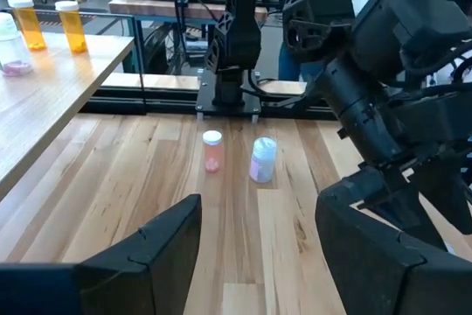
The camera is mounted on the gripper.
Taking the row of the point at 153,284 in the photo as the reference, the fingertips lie above it.
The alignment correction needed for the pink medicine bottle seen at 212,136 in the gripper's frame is 48 millimeters left and 51 millimeters down.
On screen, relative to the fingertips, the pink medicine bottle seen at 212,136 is higher.
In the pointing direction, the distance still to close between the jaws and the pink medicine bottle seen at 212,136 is 291 millimeters.
